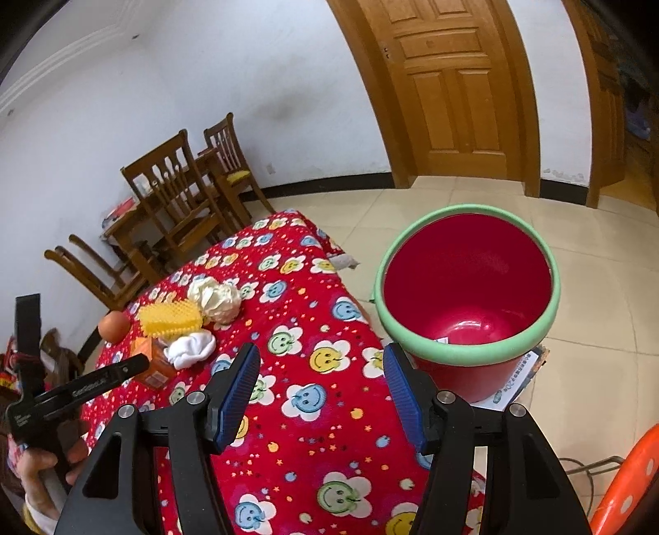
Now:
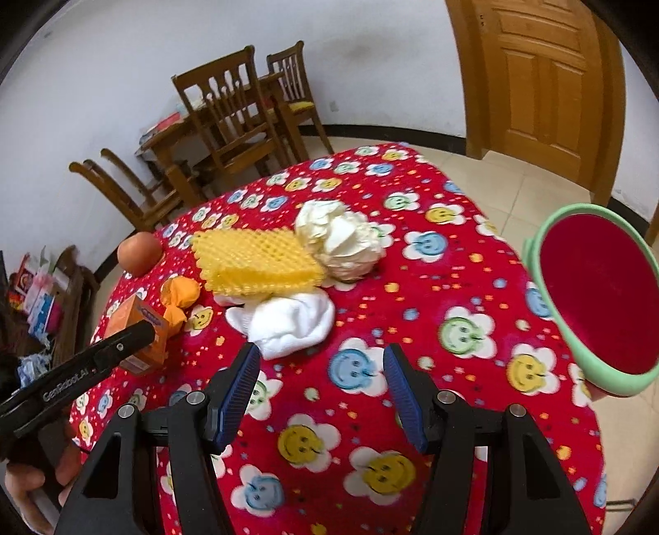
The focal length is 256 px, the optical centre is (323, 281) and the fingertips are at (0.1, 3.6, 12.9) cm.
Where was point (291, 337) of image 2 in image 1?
[186, 355]
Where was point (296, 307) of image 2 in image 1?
[189, 340]
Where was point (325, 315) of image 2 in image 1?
[209, 344]
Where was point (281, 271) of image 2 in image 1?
[179, 321]
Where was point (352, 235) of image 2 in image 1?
[212, 296]
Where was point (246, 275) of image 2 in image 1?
[162, 326]
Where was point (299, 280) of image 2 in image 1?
[189, 325]
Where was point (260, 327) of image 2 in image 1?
[172, 352]
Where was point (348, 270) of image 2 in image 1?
[220, 317]
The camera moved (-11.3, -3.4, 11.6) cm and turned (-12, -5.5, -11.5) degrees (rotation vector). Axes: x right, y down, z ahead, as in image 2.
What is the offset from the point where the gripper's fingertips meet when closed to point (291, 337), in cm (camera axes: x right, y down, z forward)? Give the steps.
Match in image 1: (186, 355)
Lens distortion: too large to triangulate
Depth by eye: about 14.3 cm
Right of the camera = (x - centre x) * depth / focal length = (291 - 323) * 14.3 / 256 = -1.8 cm
Down from the camera = (y - centre y) * depth / focal length = (337 - 281) * 14.3 / 256 = 3.1 cm
From the fingertips = (right, down, depth) - fingertips = (-1.8, 3.1, 14.3) - (0.1, 3.6, 12.9) = (-1.9, -0.5, 1.4) cm
Between the fingers? maybe
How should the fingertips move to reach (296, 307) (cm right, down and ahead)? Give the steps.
Match in image 1: (189, 340)
Lens distortion: too large to triangulate
Depth by eye: about 15.3 cm
Right of the camera = (x - centre x) * depth / focal length = (296 - 323) * 15.3 / 256 = -1.6 cm
Down from the camera = (y - centre y) * depth / focal length = (307 - 281) * 15.3 / 256 = 1.6 cm
From the fingertips = (right, down, depth) - fingertips = (-1.6, 1.6, 15.3) - (0.1, 3.6, 12.9) = (-1.7, -2.0, 2.4) cm
Between the fingers? no
